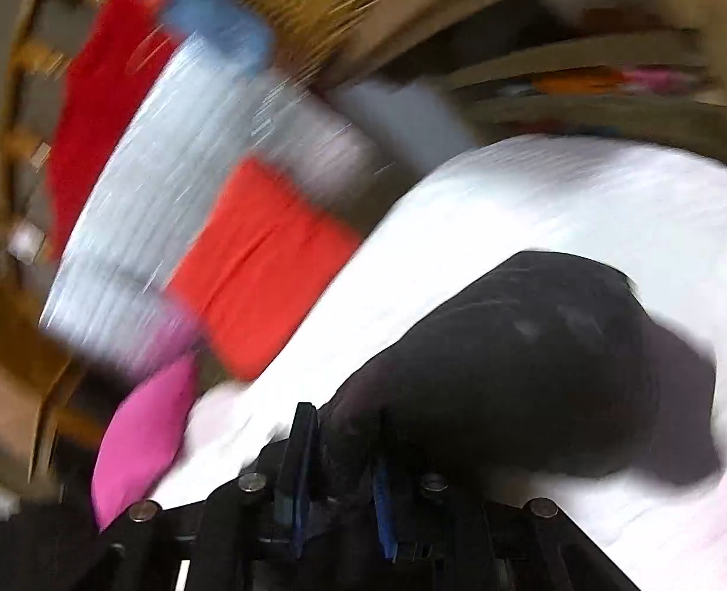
Q1. Please report the distance between the lens and the white cover @ 626,231. (in millimeters)
A1. 209

Q2. Estimate the camera's range to point 285,396. (in millimeters)
A2. 497

Q3. Please report the distance between the lens and point 115,303. (in millimeters)
A3. 795

Q4. Give me the range from the camera to point 239,154. (in millimeters)
A4. 721

Q5. Where along the depth axis is point 423,511, counting from the camera (millimeters)?
A5. 68

Q6. What is the depth value of point 224,220 (millimeters)?
A6. 727

Q7. closer to camera: point 327,454 or point 228,411?
A7. point 327,454

